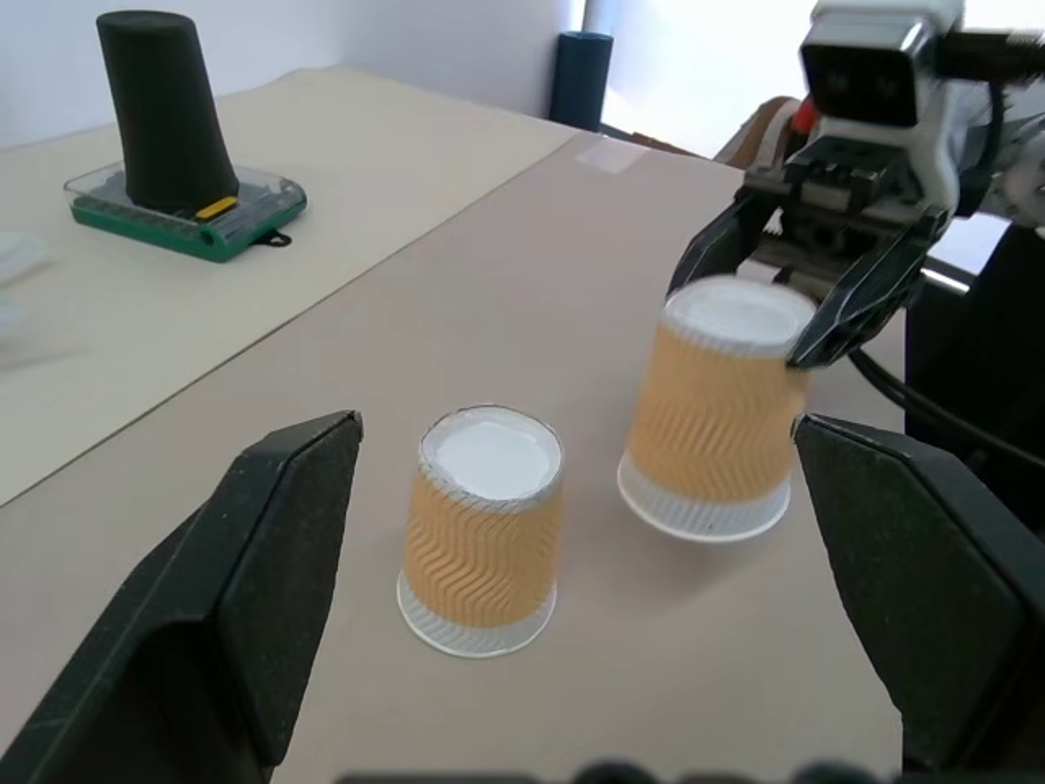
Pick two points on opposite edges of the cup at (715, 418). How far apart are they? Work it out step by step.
True span ≈ 11.1 cm
Edge pixels: (693, 540), (741, 280)
Apparent span = √((741 - 693)² + (540 - 280)²) = 264 px
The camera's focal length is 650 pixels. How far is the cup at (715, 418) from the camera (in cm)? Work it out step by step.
Depth = focal length × true span / apparent span = 650 × 11.1 / 264 = 27.3 cm
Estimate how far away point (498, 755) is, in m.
0.229
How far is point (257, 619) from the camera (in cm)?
6.4
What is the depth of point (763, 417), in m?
0.244
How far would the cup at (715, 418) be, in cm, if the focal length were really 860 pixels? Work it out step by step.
Depth = focal length × true span / apparent span = 860 × 11.1 / 264 = 36.2 cm
